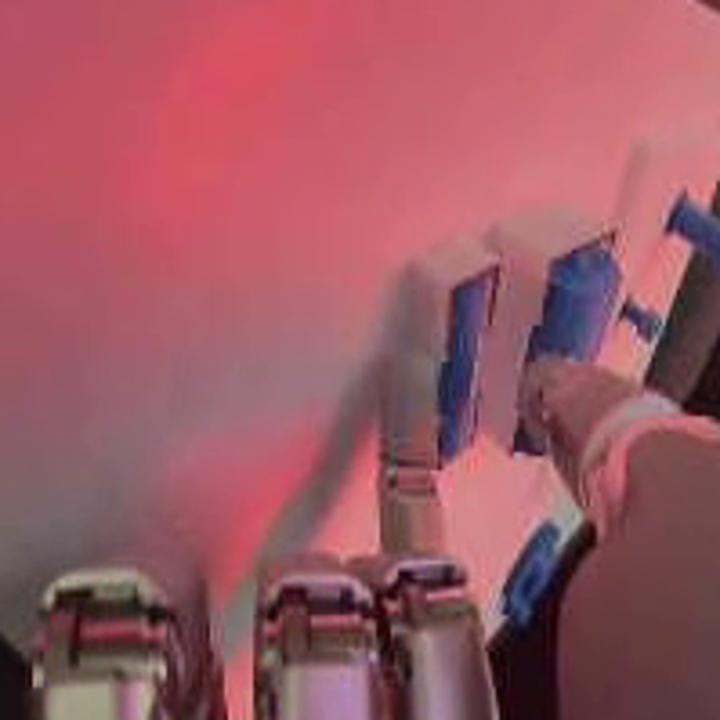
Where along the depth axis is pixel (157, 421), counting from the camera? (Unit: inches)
3.7 inches

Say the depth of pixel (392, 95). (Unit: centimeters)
9.9 centimeters

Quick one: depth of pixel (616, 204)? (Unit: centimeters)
17.6 centimeters

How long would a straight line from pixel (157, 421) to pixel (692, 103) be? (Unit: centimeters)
23.4 centimeters

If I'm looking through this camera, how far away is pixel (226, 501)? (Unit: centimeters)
11.3 centimeters

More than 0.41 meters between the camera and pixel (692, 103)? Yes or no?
No

